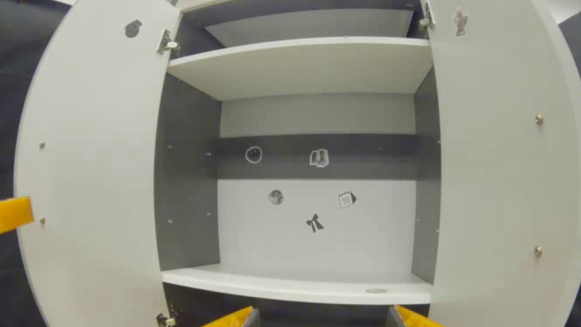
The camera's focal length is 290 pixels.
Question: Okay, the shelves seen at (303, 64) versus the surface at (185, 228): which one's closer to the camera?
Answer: The shelves seen at (303, 64)

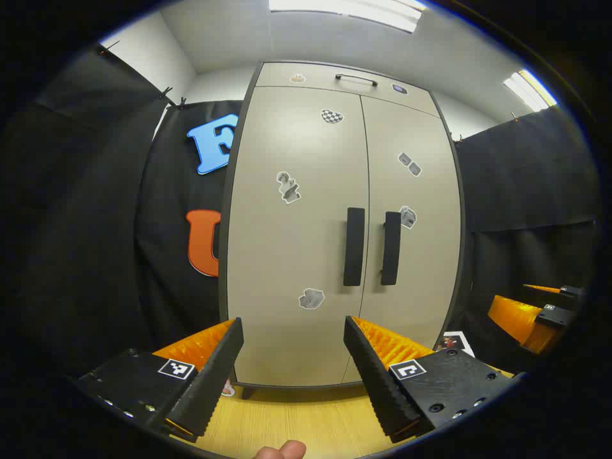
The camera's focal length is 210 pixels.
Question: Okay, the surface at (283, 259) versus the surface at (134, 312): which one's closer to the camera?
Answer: The surface at (283, 259)

